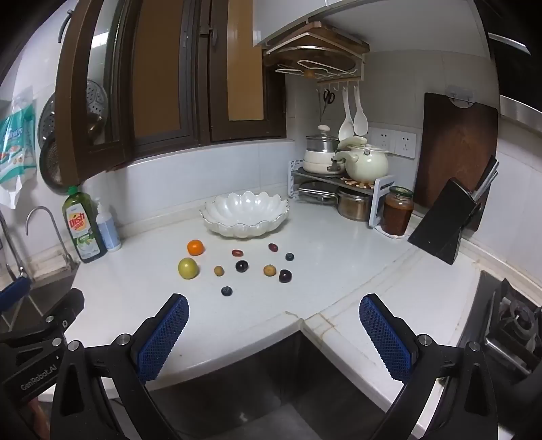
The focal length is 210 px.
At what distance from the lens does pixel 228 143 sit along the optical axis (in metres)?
0.757

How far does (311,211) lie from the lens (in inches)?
30.63

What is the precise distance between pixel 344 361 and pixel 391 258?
1.097ft

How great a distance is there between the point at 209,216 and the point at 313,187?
1.698 feet

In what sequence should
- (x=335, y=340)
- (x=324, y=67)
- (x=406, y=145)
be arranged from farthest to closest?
(x=406, y=145), (x=324, y=67), (x=335, y=340)

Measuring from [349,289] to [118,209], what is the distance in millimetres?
760

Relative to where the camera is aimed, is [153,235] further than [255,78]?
No

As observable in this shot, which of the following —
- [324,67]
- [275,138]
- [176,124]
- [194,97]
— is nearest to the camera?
[324,67]

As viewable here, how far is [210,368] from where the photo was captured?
276mm

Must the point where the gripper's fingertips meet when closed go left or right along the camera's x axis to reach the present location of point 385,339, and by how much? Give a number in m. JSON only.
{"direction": "right", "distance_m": 0.048}

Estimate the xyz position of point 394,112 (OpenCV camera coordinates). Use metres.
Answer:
(0.433, -0.433, 0.572)

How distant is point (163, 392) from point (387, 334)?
38.1 cm

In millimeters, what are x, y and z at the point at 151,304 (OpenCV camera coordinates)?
(-259, 151, 369)

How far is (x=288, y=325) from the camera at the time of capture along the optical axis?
340 millimetres

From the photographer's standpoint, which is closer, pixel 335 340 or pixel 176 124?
pixel 335 340

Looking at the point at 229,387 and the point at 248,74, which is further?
the point at 248,74

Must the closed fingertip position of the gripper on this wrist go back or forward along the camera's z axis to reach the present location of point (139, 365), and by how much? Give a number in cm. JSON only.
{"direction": "back", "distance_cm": 7.5}

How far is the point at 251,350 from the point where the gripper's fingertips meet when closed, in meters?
0.247

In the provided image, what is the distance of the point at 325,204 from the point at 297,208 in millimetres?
129

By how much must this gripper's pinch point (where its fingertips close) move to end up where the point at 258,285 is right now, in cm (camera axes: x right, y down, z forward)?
(-3.4, 7.6, 30.2)

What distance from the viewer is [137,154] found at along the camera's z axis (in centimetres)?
65.4

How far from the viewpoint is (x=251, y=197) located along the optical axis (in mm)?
770

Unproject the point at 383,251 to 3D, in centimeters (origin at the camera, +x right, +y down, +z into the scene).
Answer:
(30.8, 5.2, 52.9)

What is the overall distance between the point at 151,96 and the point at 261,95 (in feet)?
1.549

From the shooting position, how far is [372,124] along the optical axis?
0.668 metres

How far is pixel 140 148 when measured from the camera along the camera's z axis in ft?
2.166

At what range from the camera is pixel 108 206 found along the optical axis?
561 millimetres
